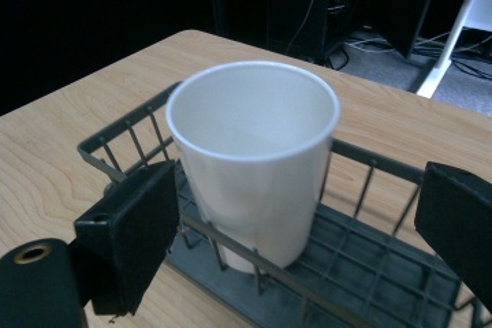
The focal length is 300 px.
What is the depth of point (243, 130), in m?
0.17
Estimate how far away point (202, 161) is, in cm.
10.8
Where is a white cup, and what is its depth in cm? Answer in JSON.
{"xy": [252, 111], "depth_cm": 16.7}
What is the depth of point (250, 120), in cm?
17.1
